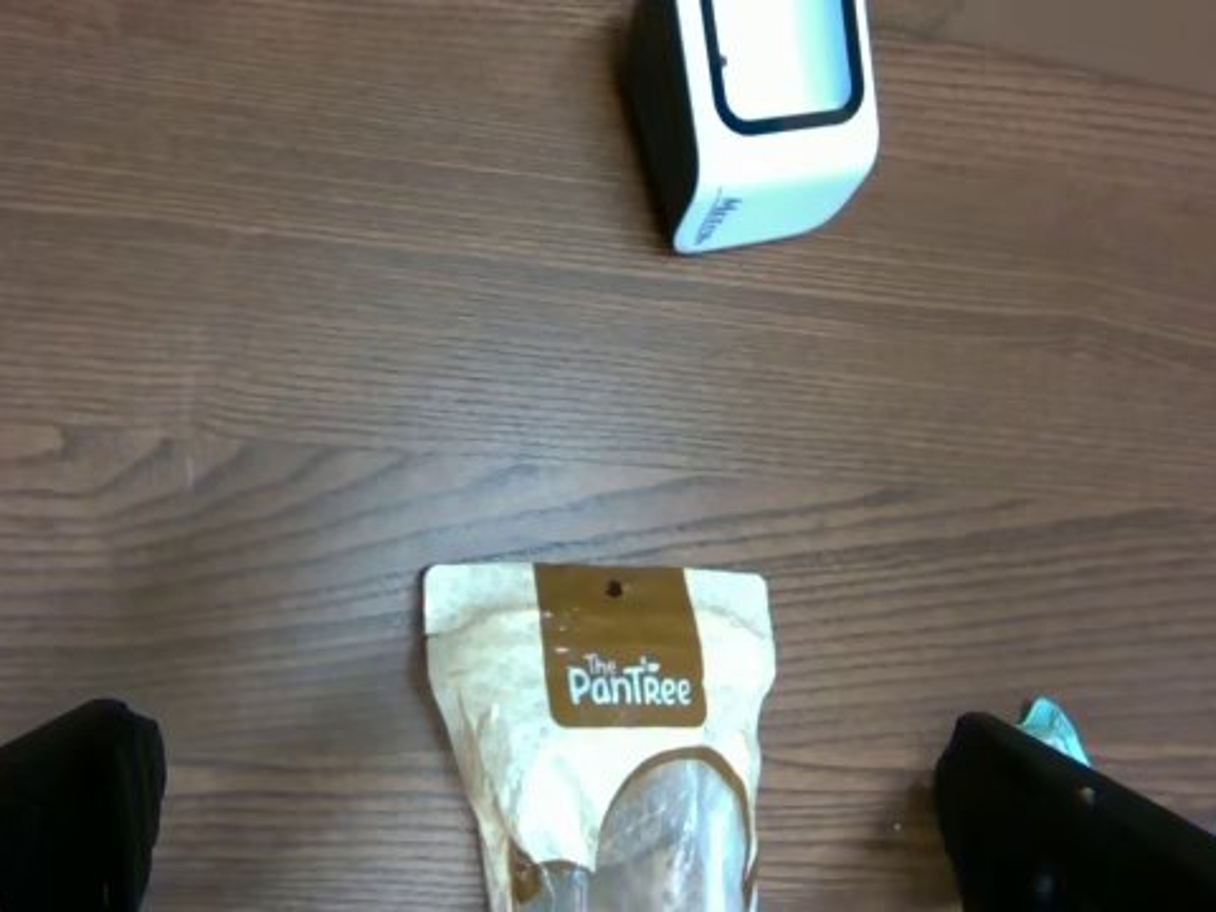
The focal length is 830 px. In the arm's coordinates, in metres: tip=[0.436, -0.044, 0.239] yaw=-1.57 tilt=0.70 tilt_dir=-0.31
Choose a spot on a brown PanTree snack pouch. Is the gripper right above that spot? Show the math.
Brown PanTree snack pouch: pixel (599, 662)
Spot straight below the gripper: (390, 664)
Error right in the picture ~ 0.077 m
Error up in the picture ~ 0.002 m
Picture right, in the arm's axes = (cos(yaw), sin(yaw)) = (cos(-1.57), sin(-1.57)) = (0.001, -1.000)
Picture up, in the arm's axes = (-sin(yaw), cos(yaw)) = (1.000, 0.001)
Move = error right * picture right + error up * picture up = 0.077 * (0.001, -1.000) + 0.002 * (1.000, 0.001) = (0.002, -0.077) m
Target = tip + move = (0.436, -0.044) + (0.002, -0.077) = (0.438, -0.121) m
Length of the move = sqrt(0.002**2 + (-0.077)**2) = 0.077 m
Lined up (within 0.02 m)? 0.077 >= 0.02, so no
